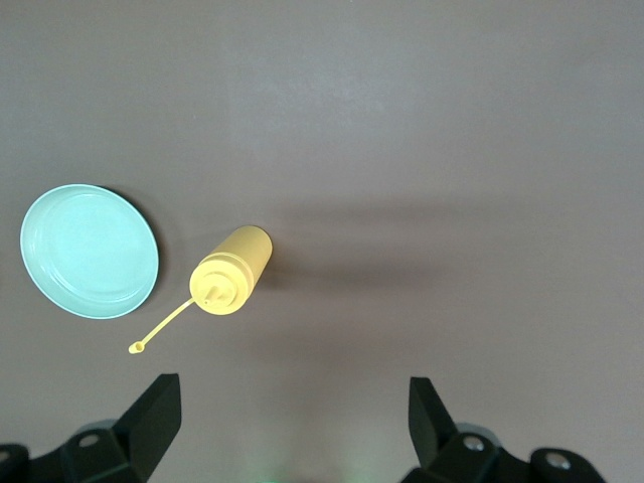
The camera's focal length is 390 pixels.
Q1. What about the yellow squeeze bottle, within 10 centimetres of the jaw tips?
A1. No.

